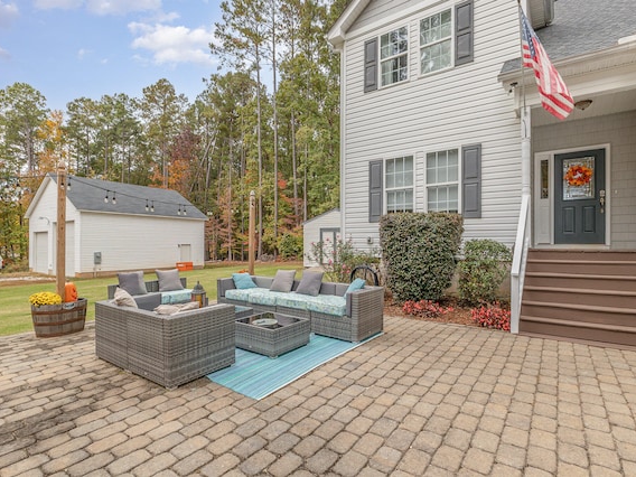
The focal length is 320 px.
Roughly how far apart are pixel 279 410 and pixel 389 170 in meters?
6.62

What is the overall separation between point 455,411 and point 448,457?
0.65 metres

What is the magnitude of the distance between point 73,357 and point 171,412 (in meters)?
2.25

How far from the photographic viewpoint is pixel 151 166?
2985 cm

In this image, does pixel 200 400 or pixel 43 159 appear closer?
pixel 200 400

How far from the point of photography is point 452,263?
634 cm

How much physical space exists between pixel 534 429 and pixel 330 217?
14.2 m

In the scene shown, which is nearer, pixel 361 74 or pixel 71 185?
pixel 361 74

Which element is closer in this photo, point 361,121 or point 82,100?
point 361,121

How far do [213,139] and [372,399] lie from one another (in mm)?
28525

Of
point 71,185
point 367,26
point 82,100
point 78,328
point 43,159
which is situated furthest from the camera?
point 82,100

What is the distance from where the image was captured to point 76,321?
5086 millimetres

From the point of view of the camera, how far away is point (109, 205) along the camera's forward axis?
15.4 m

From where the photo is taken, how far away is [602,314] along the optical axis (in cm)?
471

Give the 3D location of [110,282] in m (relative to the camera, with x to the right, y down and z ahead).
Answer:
(-7.94, 1.68, 12.33)

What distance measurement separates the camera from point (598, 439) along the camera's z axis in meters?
2.33

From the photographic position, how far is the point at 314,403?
112 inches

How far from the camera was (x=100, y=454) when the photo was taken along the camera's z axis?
2.16m

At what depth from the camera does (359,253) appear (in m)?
8.32

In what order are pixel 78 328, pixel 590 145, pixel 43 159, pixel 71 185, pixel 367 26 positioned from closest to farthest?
pixel 78 328 < pixel 590 145 < pixel 367 26 < pixel 71 185 < pixel 43 159

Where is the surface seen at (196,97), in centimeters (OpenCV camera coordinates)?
(-1072, -1240, 2849)

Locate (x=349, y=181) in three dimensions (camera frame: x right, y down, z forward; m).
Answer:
(0.86, -1.53, 8.76)

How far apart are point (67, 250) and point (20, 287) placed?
11.5 ft
